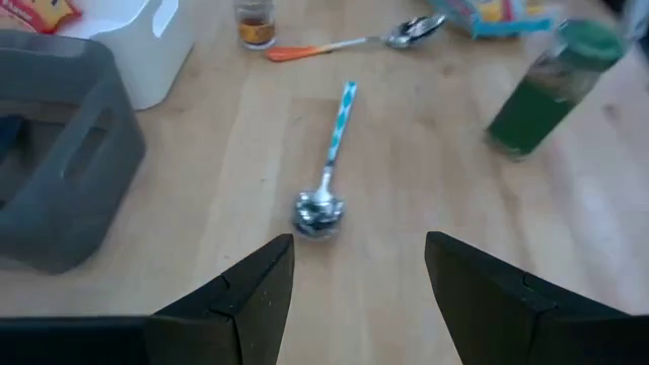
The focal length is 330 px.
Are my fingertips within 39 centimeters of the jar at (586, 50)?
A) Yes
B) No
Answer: A) Yes
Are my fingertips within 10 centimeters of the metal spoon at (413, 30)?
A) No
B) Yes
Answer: A) No
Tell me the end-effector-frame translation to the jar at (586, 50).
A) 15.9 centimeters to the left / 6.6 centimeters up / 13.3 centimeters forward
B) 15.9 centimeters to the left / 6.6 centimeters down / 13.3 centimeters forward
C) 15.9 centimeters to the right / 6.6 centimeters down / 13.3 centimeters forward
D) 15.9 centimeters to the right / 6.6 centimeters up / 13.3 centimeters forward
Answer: D) 15.9 centimeters to the right / 6.6 centimeters up / 13.3 centimeters forward
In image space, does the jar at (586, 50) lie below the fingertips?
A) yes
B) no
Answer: B) no
